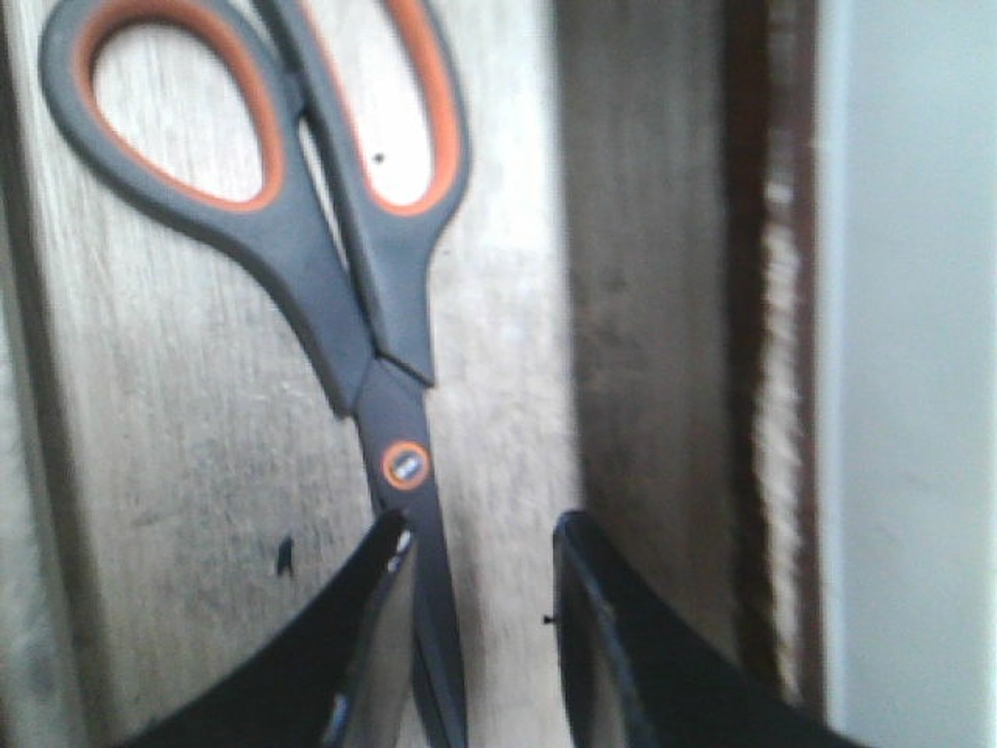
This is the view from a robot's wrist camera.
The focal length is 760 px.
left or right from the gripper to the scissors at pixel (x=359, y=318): left
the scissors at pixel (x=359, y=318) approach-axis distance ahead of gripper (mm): 60
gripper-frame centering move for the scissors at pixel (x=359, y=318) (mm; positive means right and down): (-31, -21)
